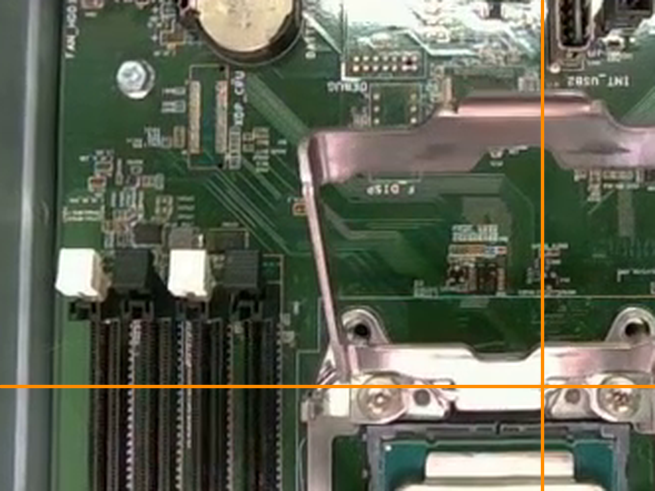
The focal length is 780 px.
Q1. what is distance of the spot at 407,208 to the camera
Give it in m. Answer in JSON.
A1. {"value_m": 0.159}

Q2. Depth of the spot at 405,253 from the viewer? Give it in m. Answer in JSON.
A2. {"value_m": 0.159}

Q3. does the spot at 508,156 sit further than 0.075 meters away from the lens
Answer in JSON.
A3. {"value": true}

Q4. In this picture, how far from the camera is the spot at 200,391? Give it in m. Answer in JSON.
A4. {"value_m": 0.161}

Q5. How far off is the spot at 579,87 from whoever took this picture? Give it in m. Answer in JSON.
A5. {"value_m": 0.154}

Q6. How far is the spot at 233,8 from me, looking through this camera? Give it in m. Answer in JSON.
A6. {"value_m": 0.160}

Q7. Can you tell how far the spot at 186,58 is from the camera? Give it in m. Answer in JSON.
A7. {"value_m": 0.167}

